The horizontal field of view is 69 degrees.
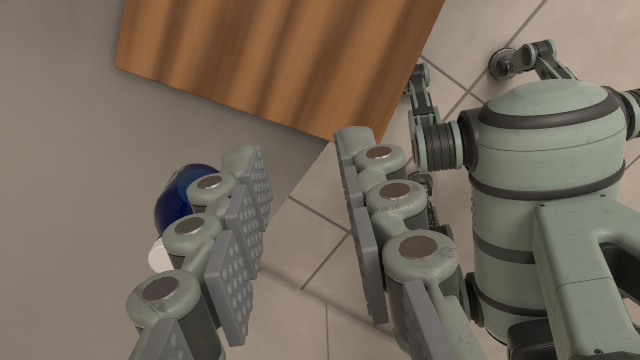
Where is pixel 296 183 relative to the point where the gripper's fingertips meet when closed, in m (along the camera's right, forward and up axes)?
(-0.020, 0.351, 0.000)

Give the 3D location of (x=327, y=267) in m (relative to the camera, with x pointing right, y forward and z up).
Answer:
(0.027, 1.660, -0.314)

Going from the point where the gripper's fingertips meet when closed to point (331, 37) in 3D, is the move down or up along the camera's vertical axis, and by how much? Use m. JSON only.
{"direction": "up", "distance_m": 0.131}

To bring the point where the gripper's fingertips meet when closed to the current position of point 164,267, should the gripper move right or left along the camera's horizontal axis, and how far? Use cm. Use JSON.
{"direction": "left", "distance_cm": 12.5}

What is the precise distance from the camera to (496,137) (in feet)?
2.536

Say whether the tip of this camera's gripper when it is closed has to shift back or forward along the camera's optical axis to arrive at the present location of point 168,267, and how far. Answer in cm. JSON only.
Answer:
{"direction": "forward", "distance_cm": 23.8}

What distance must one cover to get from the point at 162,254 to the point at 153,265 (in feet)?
0.047

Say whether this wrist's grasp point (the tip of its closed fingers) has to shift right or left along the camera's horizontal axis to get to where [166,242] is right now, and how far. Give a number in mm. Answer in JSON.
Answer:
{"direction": "left", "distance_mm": 32}

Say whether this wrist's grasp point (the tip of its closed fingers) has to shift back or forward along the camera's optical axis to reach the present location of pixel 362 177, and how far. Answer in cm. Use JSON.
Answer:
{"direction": "back", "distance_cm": 2.5}

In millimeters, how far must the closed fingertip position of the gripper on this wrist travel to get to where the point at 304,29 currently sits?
294

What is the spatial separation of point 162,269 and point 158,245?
0.89 inches

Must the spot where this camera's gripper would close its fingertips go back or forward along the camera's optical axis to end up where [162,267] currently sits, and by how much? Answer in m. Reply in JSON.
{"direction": "forward", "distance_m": 0.238}

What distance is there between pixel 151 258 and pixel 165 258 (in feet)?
0.038

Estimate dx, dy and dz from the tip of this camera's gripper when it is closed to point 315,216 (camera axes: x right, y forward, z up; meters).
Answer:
(-0.009, 1.415, -0.120)

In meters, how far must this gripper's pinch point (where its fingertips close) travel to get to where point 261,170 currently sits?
0.019

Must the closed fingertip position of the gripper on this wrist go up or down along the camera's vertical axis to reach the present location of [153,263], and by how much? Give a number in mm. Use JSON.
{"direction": "down", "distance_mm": 66}

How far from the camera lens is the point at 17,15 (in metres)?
0.420

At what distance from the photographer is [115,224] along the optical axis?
0.520 metres

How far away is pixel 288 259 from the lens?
164.2cm

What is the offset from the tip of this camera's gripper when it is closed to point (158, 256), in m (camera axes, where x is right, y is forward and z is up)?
(-0.128, 0.233, -0.060)
